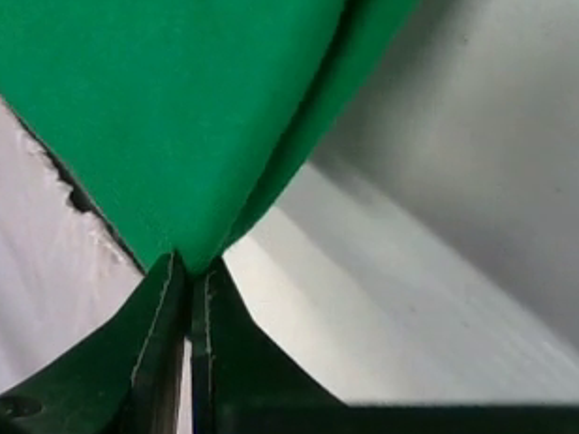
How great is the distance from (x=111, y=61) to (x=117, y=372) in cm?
10.7

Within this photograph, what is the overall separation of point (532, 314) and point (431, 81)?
5.1cm

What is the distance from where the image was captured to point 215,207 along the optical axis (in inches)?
5.90

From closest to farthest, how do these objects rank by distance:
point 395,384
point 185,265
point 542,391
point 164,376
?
point 164,376 < point 185,265 < point 542,391 < point 395,384

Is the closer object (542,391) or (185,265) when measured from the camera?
(185,265)

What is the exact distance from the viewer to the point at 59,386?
3.17 inches

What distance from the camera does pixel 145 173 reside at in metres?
0.166

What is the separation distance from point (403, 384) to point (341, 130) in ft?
0.218

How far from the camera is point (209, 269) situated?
0.441ft

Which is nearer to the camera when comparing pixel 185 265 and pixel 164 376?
pixel 164 376

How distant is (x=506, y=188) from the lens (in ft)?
0.478

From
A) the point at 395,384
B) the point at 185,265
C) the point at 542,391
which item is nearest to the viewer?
the point at 185,265

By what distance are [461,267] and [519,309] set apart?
0.047 ft

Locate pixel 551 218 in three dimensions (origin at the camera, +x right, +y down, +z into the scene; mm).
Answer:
(48, 0, 141)

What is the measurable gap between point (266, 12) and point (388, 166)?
4.4 cm

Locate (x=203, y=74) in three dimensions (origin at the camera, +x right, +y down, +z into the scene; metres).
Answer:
(-0.019, -0.032, 0.161)

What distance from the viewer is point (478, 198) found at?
0.496 ft

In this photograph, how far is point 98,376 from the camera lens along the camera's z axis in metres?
0.085

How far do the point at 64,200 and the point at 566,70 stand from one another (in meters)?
0.216

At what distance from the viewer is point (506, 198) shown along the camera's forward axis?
147mm

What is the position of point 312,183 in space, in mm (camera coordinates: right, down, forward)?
(6, -9, 186)

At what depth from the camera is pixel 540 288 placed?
14.9 cm

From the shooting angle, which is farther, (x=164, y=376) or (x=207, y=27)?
(x=207, y=27)
